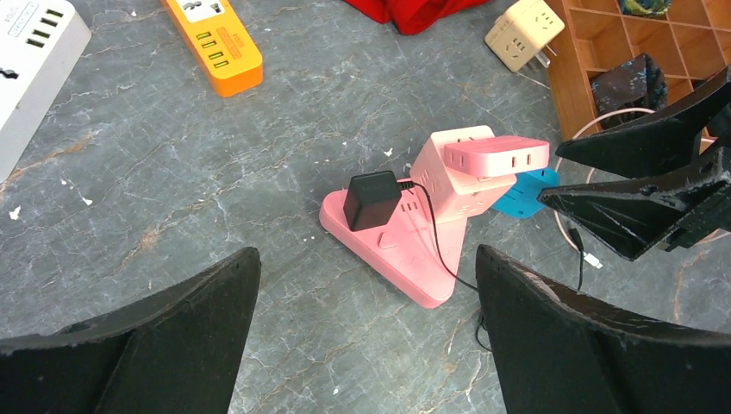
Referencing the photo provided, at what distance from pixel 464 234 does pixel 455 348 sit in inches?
4.25

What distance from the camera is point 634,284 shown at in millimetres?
423

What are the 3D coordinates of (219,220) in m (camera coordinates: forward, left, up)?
(0.323, 0.132, -0.011)

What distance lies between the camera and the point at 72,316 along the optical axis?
0.278 metres

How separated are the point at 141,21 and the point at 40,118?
126mm

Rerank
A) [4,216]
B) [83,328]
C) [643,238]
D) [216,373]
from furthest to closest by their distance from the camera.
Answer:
[4,216] → [643,238] → [216,373] → [83,328]

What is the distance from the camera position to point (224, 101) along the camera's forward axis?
1.155 feet

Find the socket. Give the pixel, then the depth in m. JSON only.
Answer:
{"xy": [405, 250], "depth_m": 0.316}

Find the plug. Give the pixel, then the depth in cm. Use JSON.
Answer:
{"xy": [371, 199], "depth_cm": 27.5}

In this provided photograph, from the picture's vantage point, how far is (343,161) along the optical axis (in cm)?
36.8

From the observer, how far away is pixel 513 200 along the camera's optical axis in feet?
1.134

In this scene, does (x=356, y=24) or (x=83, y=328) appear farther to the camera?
(x=356, y=24)

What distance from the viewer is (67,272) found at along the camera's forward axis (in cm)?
28.4

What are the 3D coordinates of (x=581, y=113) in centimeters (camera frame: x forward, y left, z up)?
(42.3, -24.0, 10.8)

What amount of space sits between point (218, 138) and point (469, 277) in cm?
27.4

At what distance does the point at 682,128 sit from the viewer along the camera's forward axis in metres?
0.261

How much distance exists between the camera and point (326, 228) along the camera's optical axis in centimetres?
32.9

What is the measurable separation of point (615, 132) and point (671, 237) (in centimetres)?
8.7

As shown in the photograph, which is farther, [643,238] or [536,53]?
[536,53]
